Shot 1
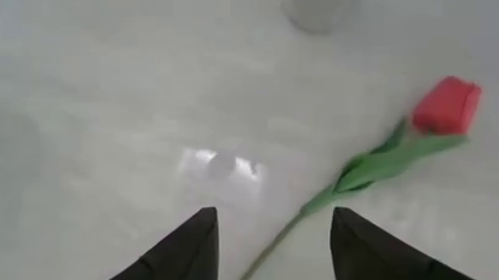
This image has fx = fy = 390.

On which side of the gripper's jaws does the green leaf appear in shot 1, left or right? Right.
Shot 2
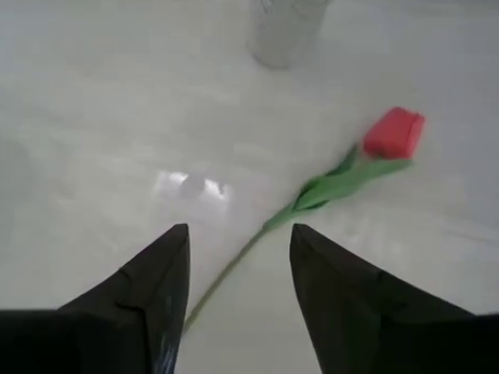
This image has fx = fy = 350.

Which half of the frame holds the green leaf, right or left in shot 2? Right.
